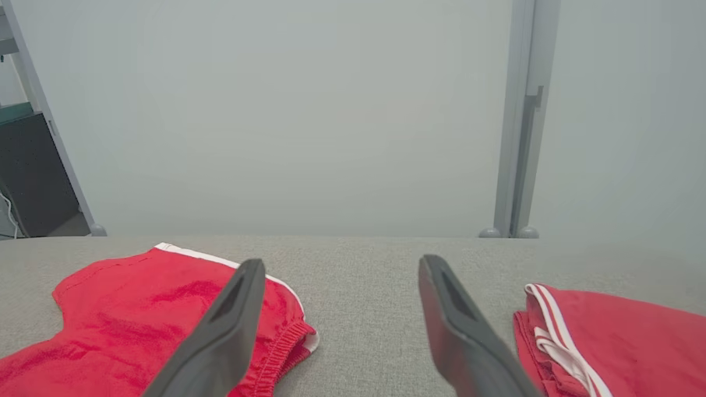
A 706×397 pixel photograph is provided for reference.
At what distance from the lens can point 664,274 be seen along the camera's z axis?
369 mm

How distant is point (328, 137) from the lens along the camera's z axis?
0.707 m

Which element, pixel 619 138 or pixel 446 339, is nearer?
pixel 446 339

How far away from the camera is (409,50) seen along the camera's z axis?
632 millimetres

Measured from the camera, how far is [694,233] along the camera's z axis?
66.1 cm

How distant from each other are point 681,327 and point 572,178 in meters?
0.457

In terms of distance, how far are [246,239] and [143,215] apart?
46.3 centimetres

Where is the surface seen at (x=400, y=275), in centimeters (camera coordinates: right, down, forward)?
(4.6, 7.8, 38.5)

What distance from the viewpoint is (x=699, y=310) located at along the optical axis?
1.027ft

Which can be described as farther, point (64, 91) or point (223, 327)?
point (64, 91)

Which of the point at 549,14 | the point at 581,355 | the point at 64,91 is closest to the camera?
the point at 581,355

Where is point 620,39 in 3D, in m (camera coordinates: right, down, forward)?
(0.393, -0.235, 0.571)

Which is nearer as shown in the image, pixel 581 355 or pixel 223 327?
pixel 223 327

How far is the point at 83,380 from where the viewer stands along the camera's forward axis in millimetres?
266

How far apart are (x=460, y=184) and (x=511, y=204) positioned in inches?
3.93

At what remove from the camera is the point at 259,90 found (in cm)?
68.6

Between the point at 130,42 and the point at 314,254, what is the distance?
55.0 centimetres

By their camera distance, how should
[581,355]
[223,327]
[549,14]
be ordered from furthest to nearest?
[549,14]
[581,355]
[223,327]

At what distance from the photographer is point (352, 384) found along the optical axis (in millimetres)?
266

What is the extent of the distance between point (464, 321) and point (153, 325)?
0.304 meters

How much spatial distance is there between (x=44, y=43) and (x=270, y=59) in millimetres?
444

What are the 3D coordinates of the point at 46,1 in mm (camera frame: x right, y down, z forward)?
(-557, -358, 651)

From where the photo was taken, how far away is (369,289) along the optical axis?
0.367m
